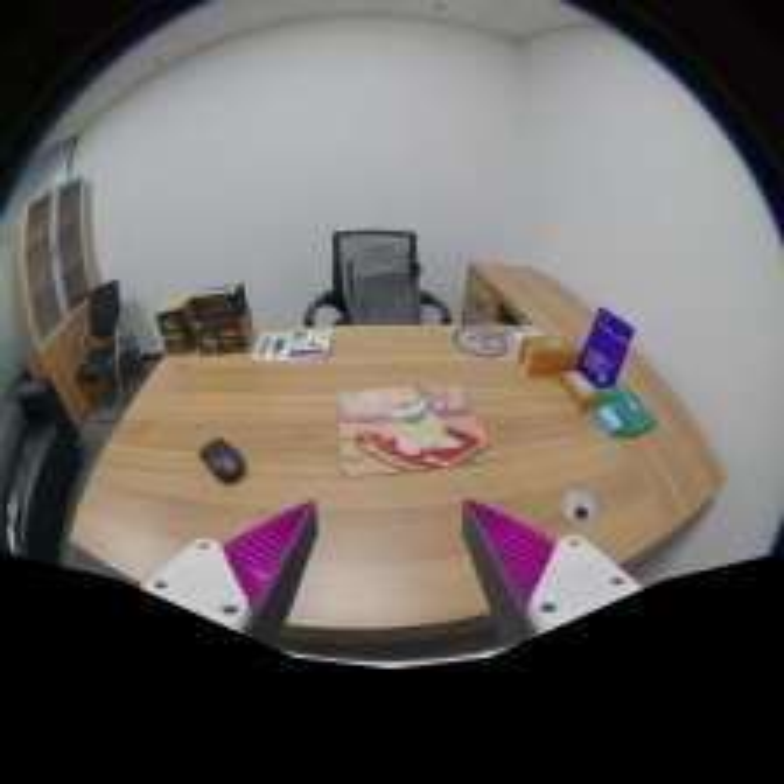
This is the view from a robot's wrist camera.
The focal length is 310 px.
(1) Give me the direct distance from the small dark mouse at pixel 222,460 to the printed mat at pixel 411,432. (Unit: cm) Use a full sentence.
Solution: Taking depth into account, the small dark mouse at pixel 222,460 and the printed mat at pixel 411,432 are 33.0cm apart.
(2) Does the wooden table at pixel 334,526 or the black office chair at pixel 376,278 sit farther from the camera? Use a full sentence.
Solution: Depth comparison of the wooden table at pixel 334,526 and the black office chair at pixel 376,278: the farther is the black office chair.
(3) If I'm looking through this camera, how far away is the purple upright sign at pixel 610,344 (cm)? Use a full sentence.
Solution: The distance between the lens and the purple upright sign at pixel 610,344 is 62.1cm.
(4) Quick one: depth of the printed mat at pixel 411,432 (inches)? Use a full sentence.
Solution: In this image, the depth of the printed mat at pixel 411,432 is roughly 21.4in.
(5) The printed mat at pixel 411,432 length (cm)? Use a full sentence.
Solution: The longest visible dimension of the printed mat at pixel 411,432 is 26.6cm.
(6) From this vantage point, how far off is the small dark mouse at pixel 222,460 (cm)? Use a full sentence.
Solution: Seen from the camera, the small dark mouse at pixel 222,460 lies at a depth of 43.2cm.
